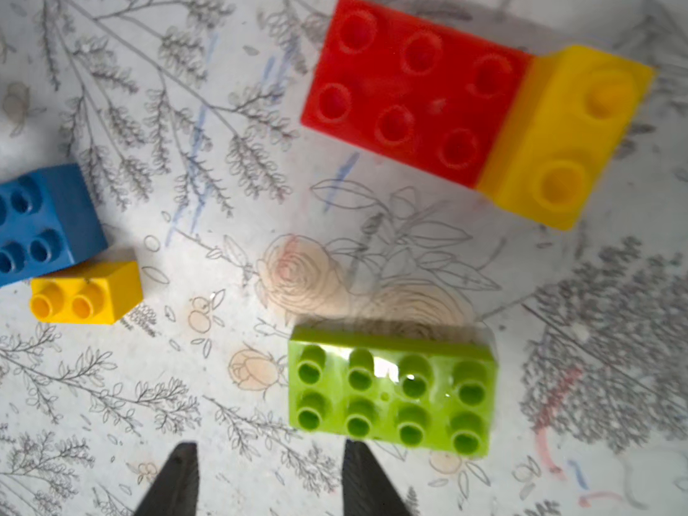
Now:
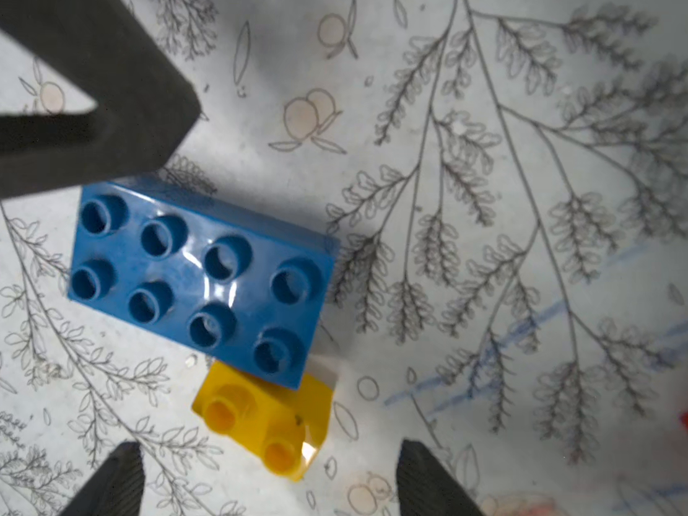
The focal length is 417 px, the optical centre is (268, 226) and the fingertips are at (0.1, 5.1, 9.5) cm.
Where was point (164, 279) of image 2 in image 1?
out of view
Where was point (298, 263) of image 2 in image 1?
[18, 182]
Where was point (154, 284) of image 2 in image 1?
out of view
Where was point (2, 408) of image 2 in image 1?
out of view
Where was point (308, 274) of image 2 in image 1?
[28, 185]
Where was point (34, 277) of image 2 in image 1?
out of view
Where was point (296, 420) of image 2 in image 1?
[86, 281]
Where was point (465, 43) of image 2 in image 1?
out of view
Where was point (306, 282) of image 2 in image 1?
[28, 191]
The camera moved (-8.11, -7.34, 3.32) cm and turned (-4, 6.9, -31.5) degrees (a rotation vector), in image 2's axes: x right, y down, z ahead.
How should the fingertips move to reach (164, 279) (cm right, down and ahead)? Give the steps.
Match in image 1: out of view, so can't triangulate
Estimated depth ≈ 10.1 cm
Right of the camera = (x − centre x) × depth / focal length = (164 − 268) × 10.1 / 417 = -2.5 cm
Down from the camera = (y − centre y) × depth / focal length = (279 − 226) × 10.1 / 417 = 1.3 cm
Offset = (right, down, depth) − fingertips = (-2.5, 1.3, 10.1) − (0.1, 5.1, 9.5) = (-2.6, -3.8, 0.6) cm
If I closed now, would that point be between the fingertips? no
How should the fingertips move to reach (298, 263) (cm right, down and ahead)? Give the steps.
Match in image 1: (18, 182)
Lens distortion: small
Corrected for the turn = (18, 182) rotated by (4, -6.9, 31.5) degrees = (17, -3)
Shift in x = 17 − 298 = -281 px
Pixels from centre = 17 − 268 = -251 px
Depth = (focal length × move right − pixels from centre × move ahead) / shift = (417 × (-8.11) − (-251) × 3.32) / (-281) = (-3381.87 − (-833.32)) / (-281) = -2548.55 / (-281) = 9.1 cm
Right of the camera = (x − centre x) × depth / focal length = (298 − 268) × 9.1 / 417 = 0.7 cm
Down from the camera = (y − centre y) × depth / focal length = (263 − 226) × 9.1 / 417 = 0.8 cm
Offset = (right, down, depth) − fingertips = (0.7, 0.8, 9.1) − (0.1, 5.1, 9.5) = (0.6, -4.3, -0.4) cm
If I closed now, would that point be between the fingertips? no
